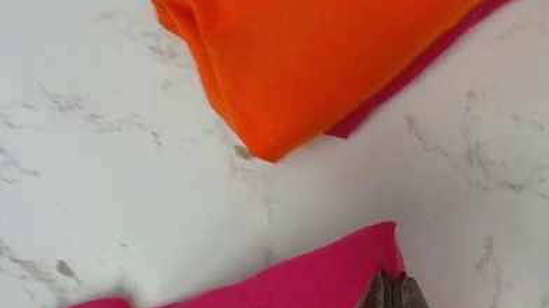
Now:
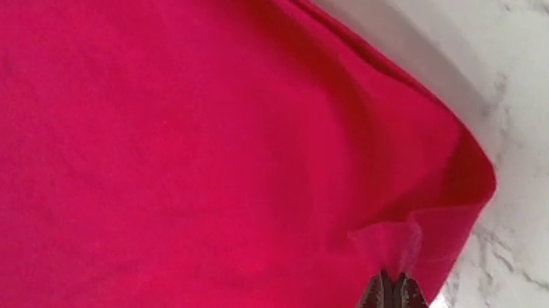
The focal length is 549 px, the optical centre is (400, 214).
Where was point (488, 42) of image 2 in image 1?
[474, 214]
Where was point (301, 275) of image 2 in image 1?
out of view
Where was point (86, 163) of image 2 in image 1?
out of view
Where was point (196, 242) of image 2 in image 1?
out of view
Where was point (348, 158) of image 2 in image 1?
out of view
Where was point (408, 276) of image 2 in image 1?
on the gripper
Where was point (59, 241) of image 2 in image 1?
out of view
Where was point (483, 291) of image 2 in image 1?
out of view
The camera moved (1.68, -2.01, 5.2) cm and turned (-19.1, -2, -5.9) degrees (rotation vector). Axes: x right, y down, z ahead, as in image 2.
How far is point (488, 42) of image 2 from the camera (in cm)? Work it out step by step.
Same point in image 1: (474, 214)
Lens distortion: small
Without the rotation = (474, 214) rotated by (19.1, 2, 5.9) degrees = (508, 33)
Disparity in x = 508 - 488 = 20 px
Pixels from centre = 508 - 400 = 108 px
Depth = (focal length * move right - pixels from centre * move ahead) / disparity = (549 * 1.68 - 108 * 5.2) / 20 = (922.32 - 561.6) / 20 = 360.72 / 20 = 18.0 cm
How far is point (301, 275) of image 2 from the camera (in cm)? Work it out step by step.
Same point in image 1: out of view, so can't triangulate
Estimated depth: about 22.2 cm
